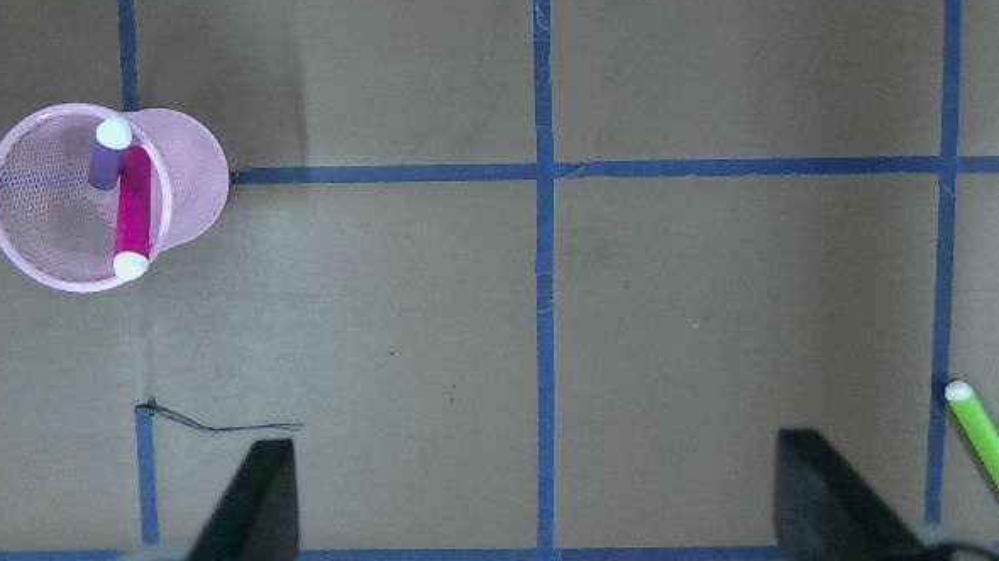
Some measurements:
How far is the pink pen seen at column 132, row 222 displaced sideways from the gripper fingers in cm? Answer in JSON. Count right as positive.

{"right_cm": -17.4}

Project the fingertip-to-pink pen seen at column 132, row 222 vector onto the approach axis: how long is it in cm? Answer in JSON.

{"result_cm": 21.6}

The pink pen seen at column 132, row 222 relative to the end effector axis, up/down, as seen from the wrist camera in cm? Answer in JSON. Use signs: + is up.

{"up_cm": 0.8}

